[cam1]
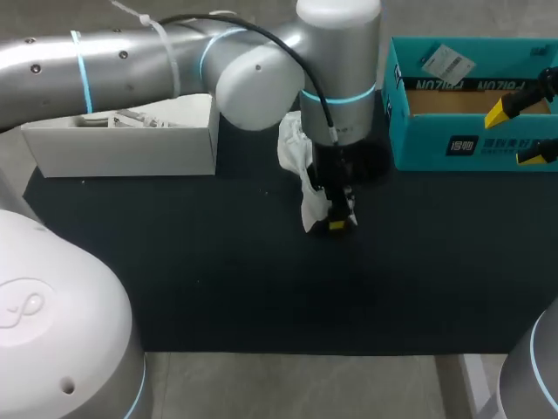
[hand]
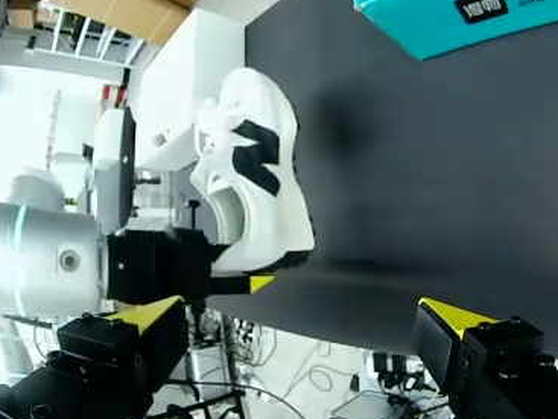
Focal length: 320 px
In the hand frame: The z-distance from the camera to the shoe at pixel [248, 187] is 35.7 cm.
